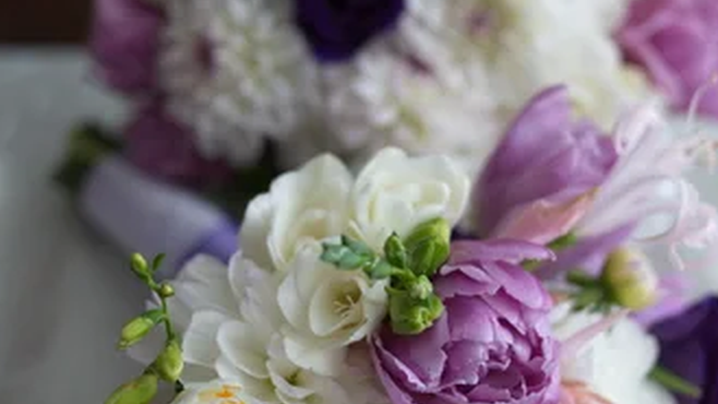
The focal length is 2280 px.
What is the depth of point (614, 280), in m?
0.78
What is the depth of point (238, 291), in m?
0.72
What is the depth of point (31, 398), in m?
0.90
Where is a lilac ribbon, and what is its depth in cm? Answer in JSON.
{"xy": [153, 215], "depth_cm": 95.0}
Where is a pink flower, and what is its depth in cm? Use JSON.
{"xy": [697, 42], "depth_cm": 95.4}
